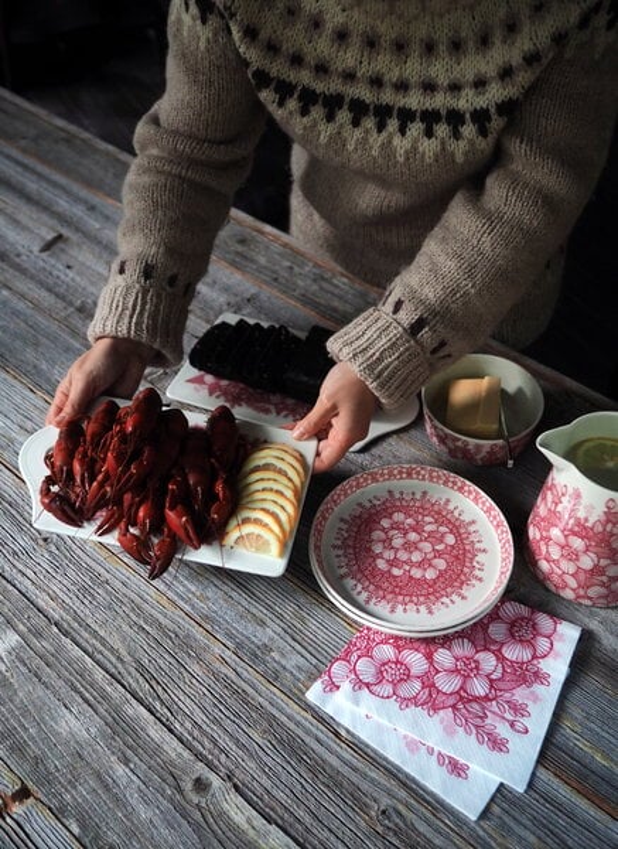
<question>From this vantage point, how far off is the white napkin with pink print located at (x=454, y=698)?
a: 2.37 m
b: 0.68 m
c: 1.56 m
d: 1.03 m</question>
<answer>d</answer>
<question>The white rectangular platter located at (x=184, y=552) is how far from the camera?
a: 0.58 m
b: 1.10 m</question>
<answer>b</answer>
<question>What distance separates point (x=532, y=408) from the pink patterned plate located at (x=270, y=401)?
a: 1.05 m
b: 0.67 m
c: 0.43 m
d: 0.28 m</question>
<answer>d</answer>
